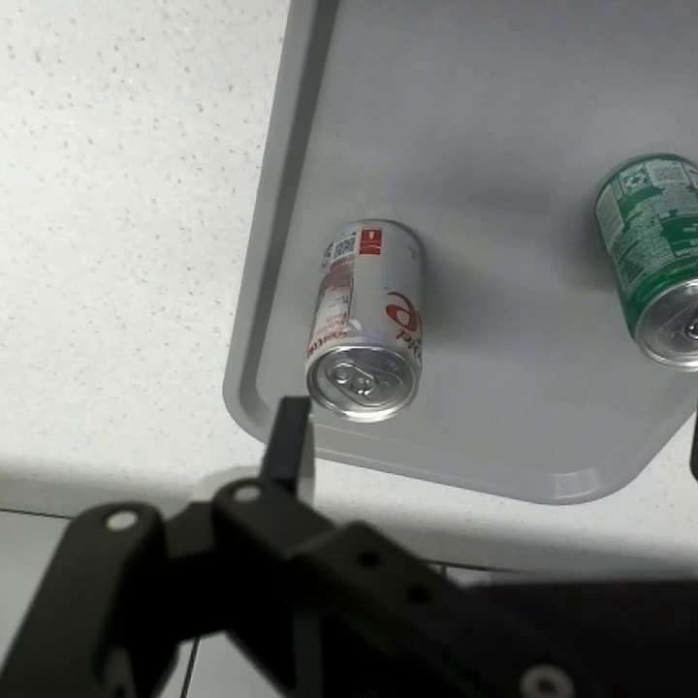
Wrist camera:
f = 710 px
1. If the green can near (675,243) gets towed away from the middle of the image, which side goes last, right or left?
Left
2. To find the green can near (675,243) in the image after spotting the silver can near (369,301), should I look left or right?
Right
